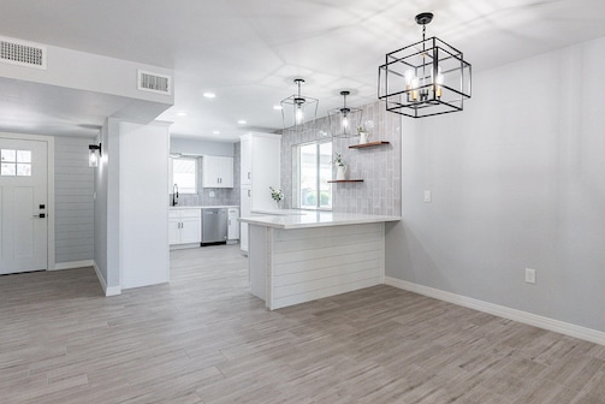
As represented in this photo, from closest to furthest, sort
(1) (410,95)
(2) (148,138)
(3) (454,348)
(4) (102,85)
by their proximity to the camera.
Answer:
(1) (410,95) → (3) (454,348) → (4) (102,85) → (2) (148,138)

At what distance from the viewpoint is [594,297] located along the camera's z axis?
2903 millimetres

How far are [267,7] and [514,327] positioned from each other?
3.51 metres

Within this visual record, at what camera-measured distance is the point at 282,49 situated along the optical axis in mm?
3195

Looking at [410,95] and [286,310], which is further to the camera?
[286,310]

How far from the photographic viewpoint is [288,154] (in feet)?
23.1

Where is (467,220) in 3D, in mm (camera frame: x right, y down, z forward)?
(1843, 206, 3808)

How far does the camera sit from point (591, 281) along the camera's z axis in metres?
2.92

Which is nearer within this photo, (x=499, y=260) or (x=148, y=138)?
(x=499, y=260)

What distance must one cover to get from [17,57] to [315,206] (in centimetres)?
455

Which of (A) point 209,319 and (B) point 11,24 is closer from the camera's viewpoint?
(B) point 11,24

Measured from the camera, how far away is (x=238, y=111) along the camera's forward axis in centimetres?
556

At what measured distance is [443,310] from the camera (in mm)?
3711

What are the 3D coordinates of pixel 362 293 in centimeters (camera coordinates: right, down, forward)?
(76, 115, 439)

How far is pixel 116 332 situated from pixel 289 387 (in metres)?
1.89

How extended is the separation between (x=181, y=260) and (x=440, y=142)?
197 inches

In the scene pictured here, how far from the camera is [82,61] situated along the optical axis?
10.7ft

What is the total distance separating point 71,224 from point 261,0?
17.9 ft

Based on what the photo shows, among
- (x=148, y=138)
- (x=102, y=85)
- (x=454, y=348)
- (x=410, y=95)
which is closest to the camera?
(x=410, y=95)

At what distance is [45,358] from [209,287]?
80.5 inches

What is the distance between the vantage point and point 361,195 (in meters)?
5.29

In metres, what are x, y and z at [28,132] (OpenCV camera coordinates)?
(-4.30, -1.10, 5.66)

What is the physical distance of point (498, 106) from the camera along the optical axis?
11.5ft
